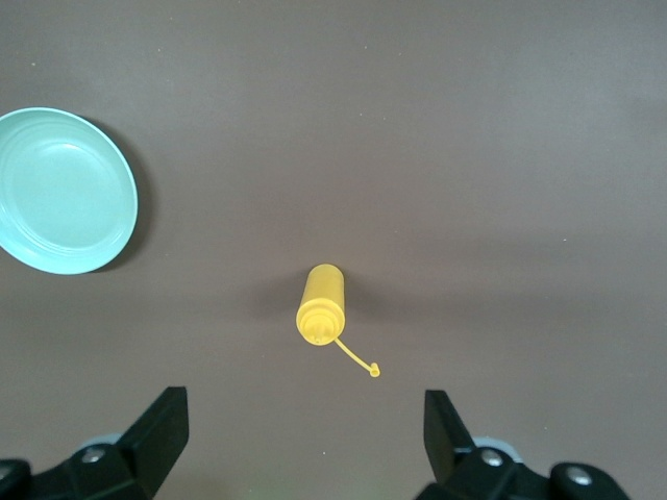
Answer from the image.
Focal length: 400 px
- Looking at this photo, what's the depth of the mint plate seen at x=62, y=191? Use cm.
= 49.7
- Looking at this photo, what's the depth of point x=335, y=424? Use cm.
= 58.4
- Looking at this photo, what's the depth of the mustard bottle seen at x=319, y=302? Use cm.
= 38.7
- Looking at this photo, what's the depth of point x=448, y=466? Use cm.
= 11.5
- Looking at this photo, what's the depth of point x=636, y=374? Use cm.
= 55.9
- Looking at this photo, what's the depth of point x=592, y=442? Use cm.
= 58.8
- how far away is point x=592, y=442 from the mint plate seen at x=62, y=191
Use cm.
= 80.7
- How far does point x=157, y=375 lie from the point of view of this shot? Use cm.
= 56.7
